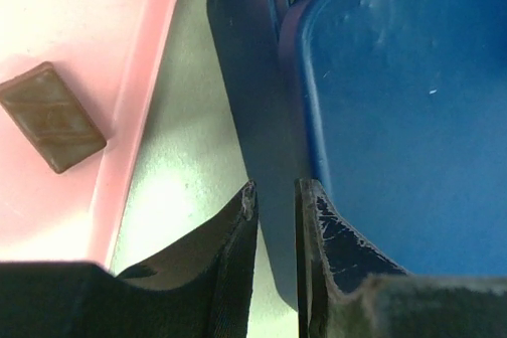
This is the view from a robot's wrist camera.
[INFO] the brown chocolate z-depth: 14 centimeters.
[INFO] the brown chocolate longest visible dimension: 3 centimeters.
